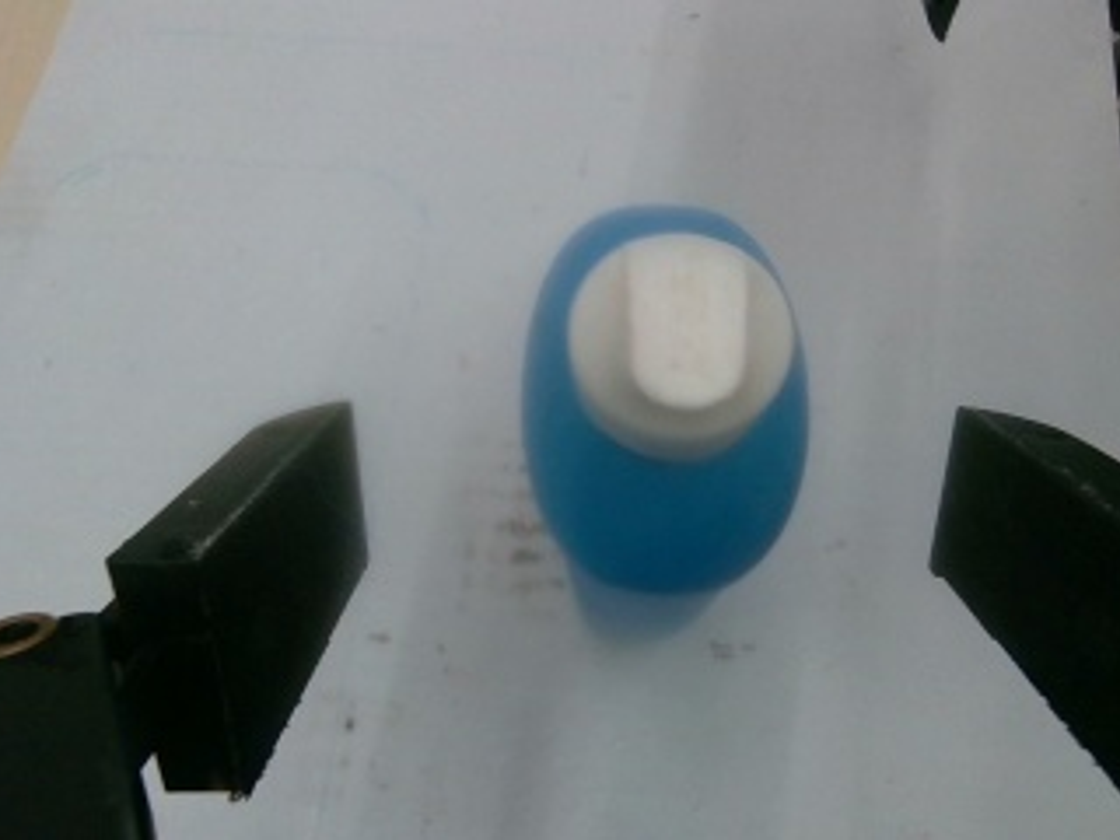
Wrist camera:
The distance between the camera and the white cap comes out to 0.101 metres.
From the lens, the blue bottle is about 0.099 metres away.
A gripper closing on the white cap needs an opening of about 0.032 metres.
